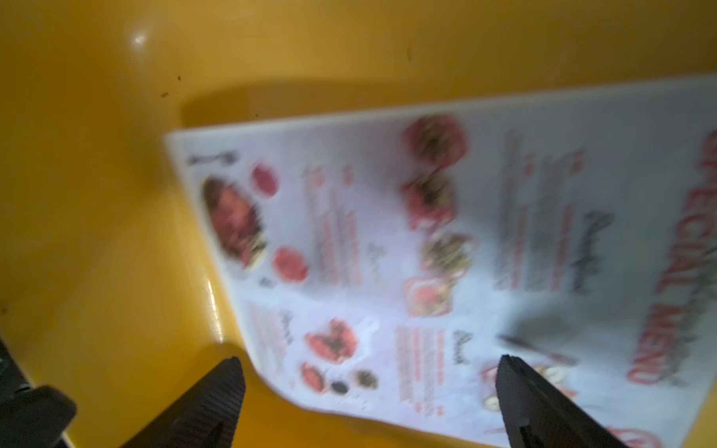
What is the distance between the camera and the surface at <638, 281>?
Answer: 0.083 meters
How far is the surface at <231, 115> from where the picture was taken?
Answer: 0.110 meters
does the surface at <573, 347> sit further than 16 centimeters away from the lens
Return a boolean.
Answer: false
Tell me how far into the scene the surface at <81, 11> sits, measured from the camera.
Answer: 0.102 meters
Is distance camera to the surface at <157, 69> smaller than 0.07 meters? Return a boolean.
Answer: false
